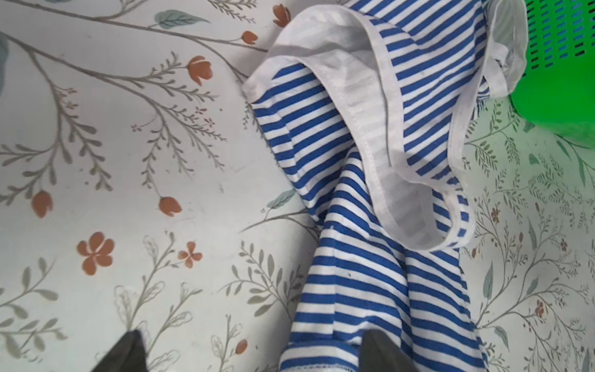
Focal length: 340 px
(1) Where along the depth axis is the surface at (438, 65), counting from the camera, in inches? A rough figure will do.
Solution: 10 inches.
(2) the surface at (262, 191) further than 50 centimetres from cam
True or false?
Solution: False.
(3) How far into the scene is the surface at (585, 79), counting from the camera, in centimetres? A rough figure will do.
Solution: 33 centimetres.
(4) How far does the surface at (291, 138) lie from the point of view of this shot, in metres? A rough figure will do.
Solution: 0.21 metres.
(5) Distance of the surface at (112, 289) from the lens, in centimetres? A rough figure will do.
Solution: 16 centimetres.
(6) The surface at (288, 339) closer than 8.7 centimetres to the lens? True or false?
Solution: False.
